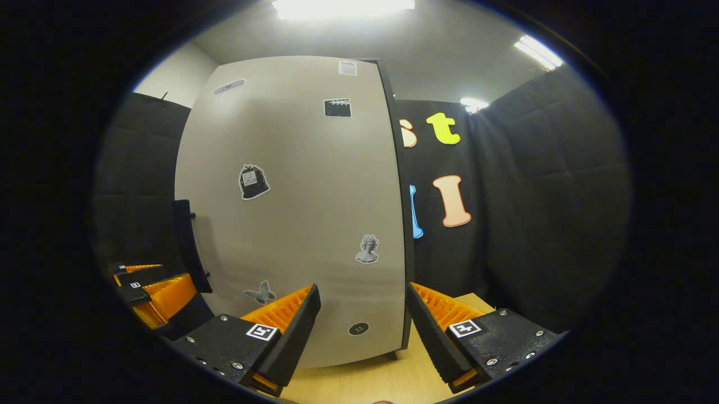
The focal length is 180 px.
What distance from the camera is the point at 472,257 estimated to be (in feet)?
2.47

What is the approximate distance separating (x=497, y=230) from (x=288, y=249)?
3.086ft

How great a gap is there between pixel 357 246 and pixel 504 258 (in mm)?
859

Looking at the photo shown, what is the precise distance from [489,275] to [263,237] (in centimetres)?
103.9

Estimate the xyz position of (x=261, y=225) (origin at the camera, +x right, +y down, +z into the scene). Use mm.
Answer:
(-125, 28, 202)

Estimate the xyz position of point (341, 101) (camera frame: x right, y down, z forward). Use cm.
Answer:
(-3.0, -19.6, 24.9)

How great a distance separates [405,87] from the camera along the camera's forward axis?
103.6 centimetres

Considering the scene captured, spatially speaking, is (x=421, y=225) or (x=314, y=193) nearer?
(x=314, y=193)

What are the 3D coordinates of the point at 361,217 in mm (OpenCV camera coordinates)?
(2, 20, 265)

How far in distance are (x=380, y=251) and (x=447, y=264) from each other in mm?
669

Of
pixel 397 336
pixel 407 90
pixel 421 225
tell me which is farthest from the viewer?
pixel 407 90

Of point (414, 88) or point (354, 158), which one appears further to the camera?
point (414, 88)

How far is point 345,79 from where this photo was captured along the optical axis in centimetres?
25.0

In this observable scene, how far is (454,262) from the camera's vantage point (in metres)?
0.76

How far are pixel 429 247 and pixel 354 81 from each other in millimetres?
789

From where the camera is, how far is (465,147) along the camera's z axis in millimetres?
878

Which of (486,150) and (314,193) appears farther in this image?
(486,150)

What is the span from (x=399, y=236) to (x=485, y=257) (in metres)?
0.80

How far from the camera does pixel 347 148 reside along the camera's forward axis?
25.5 cm

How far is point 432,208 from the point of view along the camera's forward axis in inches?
32.11

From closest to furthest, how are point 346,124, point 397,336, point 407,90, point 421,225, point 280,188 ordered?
point 280,188
point 346,124
point 397,336
point 421,225
point 407,90

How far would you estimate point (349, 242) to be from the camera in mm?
256

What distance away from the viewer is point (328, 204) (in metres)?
0.24
